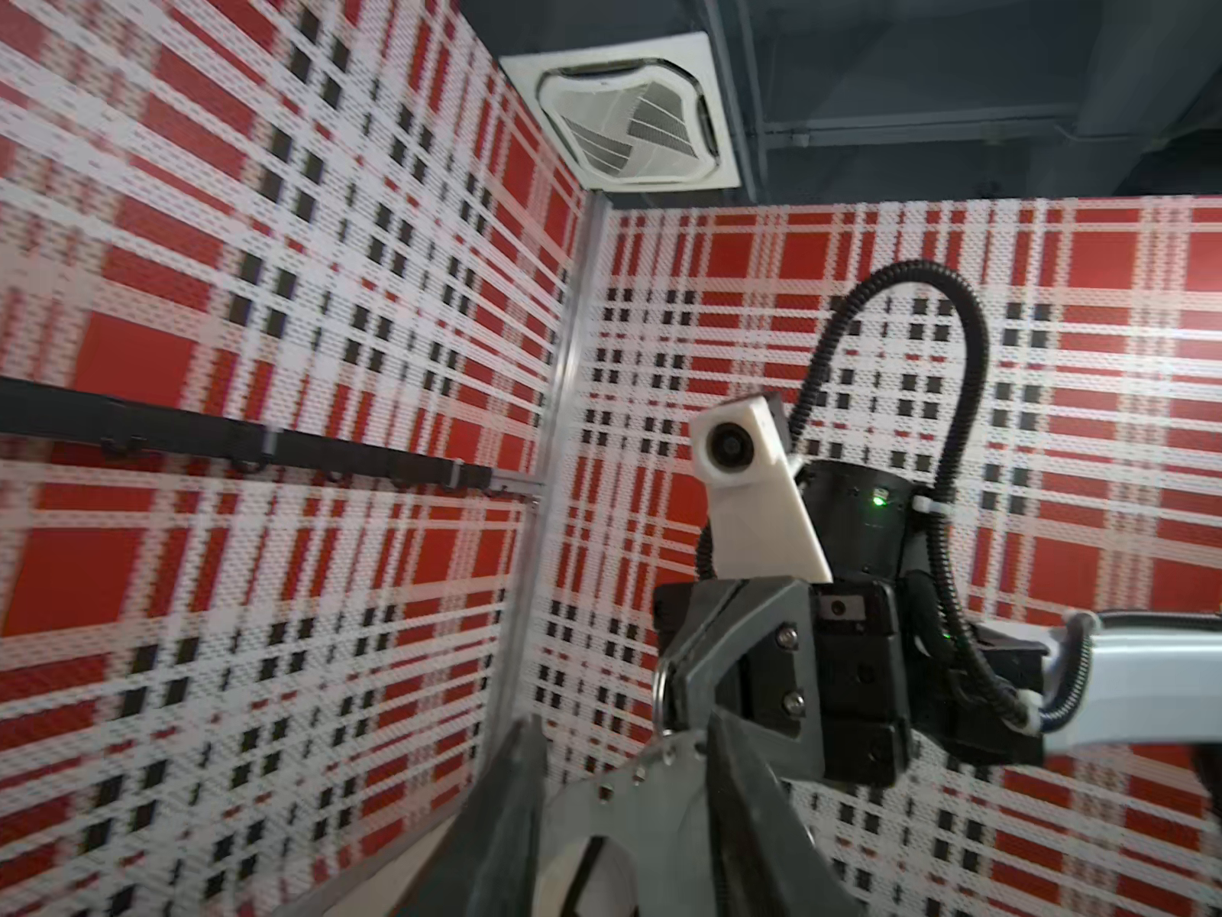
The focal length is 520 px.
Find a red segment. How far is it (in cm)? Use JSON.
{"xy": [76, 565], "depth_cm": 36.9}
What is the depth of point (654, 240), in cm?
88.3
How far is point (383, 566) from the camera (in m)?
0.624
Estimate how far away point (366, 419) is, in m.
0.563
